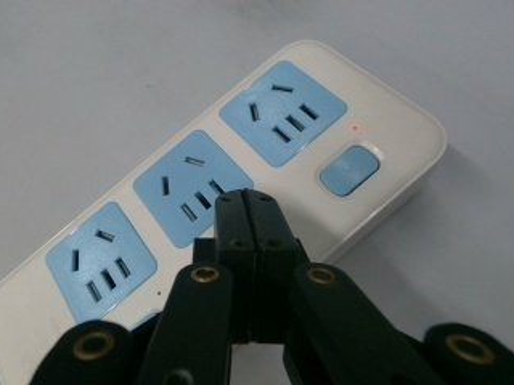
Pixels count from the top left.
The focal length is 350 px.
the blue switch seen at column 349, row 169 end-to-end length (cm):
1.8
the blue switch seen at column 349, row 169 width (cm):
1.1
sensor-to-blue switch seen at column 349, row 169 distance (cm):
11.1
